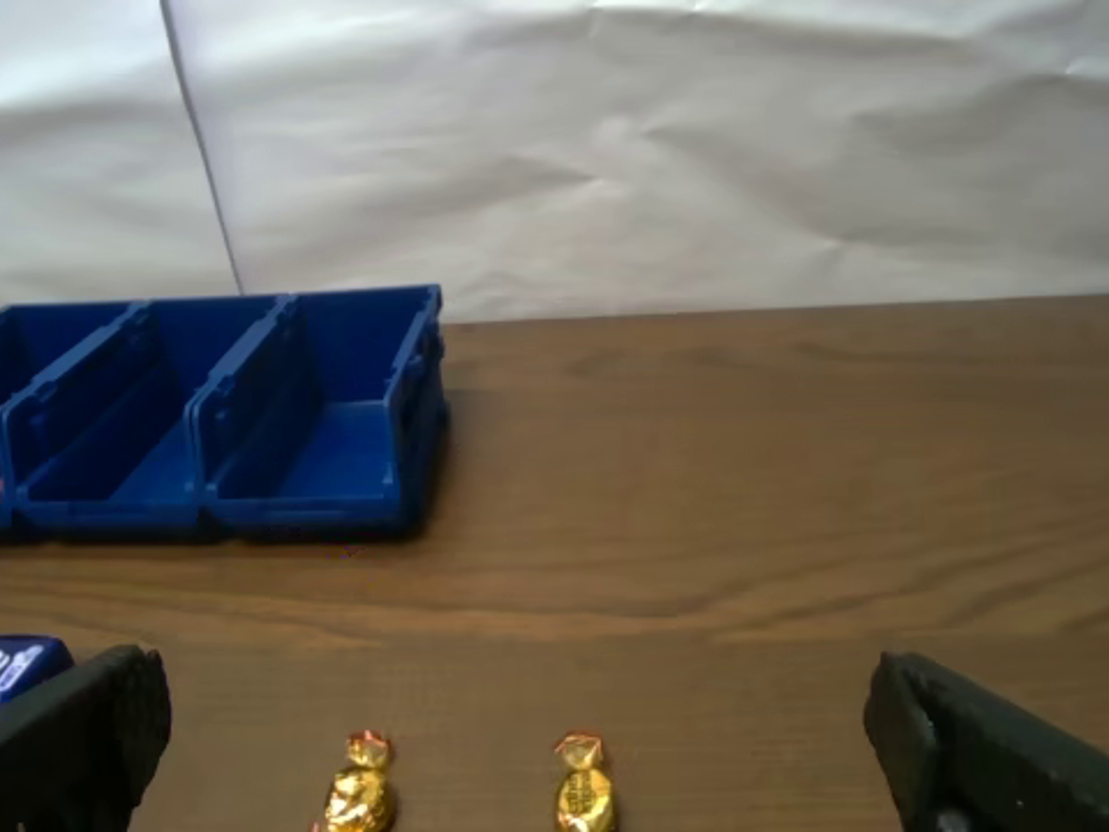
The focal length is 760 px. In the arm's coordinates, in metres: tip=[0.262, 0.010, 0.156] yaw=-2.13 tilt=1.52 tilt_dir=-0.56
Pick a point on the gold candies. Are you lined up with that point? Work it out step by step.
Gold candies: pixel (361, 782)
Where the gripper would land if it went straight down: below the image
Gap right in the image ≈ -0.070 m
Gap up in the image ≈ 0.086 m
Image right, in the arm's axes = (cos(yaw), sin(yaw)) = (cos(-2.13), sin(-2.13)) = (-0.531, -0.848)
Image up, in the arm's axes = (-sin(yaw), cos(yaw)) = (0.848, -0.531)
Move = gap right · image right + gap up · image up = -0.070 · (-0.531, -0.848) + 0.086 · (0.848, -0.531) = (0.110, 0.014) m
Goal = tip + move = (0.262, 0.010) + (0.110, 0.014) = (0.372, 0.024) m
Distance to move = √(0.110² + 0.014²) = 0.111 m
Lined up (within 0.02 m)? 0.111 ≥ 0.02, so no
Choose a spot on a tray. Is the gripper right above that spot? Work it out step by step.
Tray: pixel (347, 465)
Where the gripper would land if it went straight down: below the image
Gap right in the image ≈ -0.126 m
Gap up in the image ≈ 0.301 m
Image right, in the arm's axes = (cos(yaw), sin(yaw)) = (cos(-2.13), sin(-2.13)) = (-0.531, -0.848)
Image up, in the arm's axes = (-sin(yaw), cos(yaw)) = (0.848, -0.531)
Move = gap right · image right + gap up · image up = -0.126 · (-0.531, -0.848) + 0.301 · (0.848, -0.531) = (0.322, -0.053) m
Goal = tip + move = (0.262, 0.010) + (0.322, -0.053) = (0.584, -0.043) m
Distance to move = √(0.322² + (-0.053)²) = 0.326 m
Lined up (within 0.02 m)? 0.326 ≥ 0.02, so no
